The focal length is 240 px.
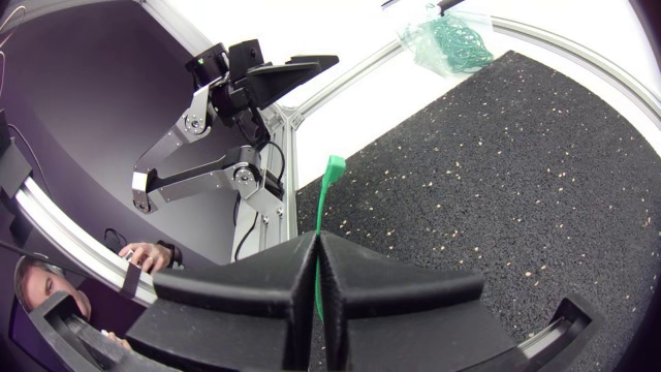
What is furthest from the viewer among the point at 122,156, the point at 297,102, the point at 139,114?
the point at 139,114

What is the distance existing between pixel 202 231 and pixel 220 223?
0.207 metres

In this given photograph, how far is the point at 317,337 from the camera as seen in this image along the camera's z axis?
0.858ft

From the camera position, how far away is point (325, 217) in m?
0.405

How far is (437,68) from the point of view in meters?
0.442

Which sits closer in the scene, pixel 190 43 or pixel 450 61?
pixel 450 61

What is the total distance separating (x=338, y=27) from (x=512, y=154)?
629 millimetres

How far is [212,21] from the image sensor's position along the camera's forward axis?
56.9 centimetres

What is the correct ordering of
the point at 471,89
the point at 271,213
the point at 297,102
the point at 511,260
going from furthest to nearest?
the point at 297,102, the point at 271,213, the point at 471,89, the point at 511,260

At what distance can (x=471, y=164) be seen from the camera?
0.278 m

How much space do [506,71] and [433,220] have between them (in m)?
0.335

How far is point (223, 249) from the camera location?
4.955 feet

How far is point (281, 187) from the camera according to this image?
48.7 centimetres

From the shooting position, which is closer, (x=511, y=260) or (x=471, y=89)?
(x=511, y=260)

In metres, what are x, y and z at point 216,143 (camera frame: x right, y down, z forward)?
(-1.073, -0.321, 2.233)

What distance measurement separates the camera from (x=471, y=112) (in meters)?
0.328

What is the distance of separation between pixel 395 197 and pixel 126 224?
1.371 metres

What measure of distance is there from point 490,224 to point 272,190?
385mm

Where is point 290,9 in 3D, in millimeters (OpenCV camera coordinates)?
(-93, -506, 591)

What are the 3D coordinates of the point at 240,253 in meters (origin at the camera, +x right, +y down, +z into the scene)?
(-0.195, 0.192, 0.522)

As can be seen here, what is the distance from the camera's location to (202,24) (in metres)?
0.567

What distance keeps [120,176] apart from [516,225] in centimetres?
167.5

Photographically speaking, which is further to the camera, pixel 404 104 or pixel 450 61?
pixel 404 104
